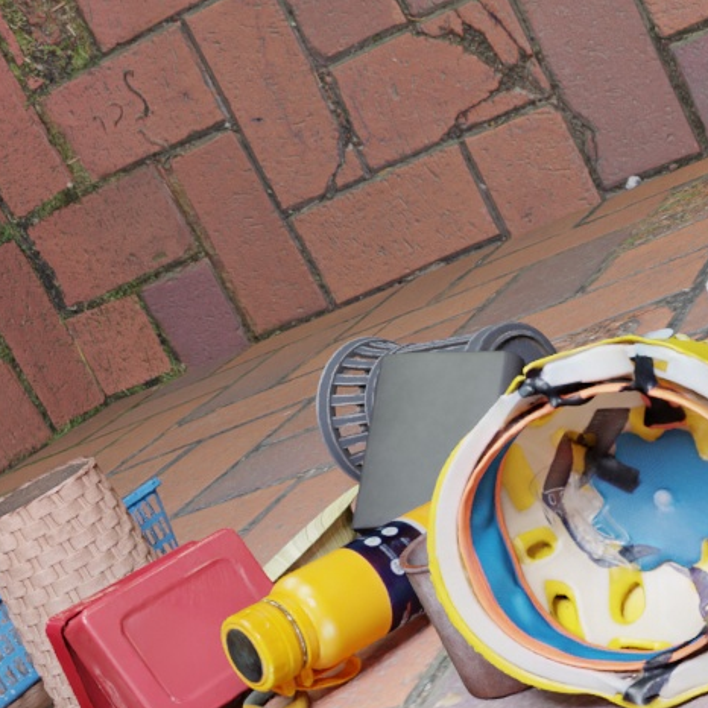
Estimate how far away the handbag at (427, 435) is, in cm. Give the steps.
Edges: (481, 352), (355, 528)
Actual size ≈ 19.4 cm
Size in pixels = sqrt((481 - 355)^2 + (528 - 352)^2) = 216 px
Focal length ≈ 1390 px
Depth = focal length * actual size / size in pixels = 1390 * 19.4 / 216 = 124.8 cm
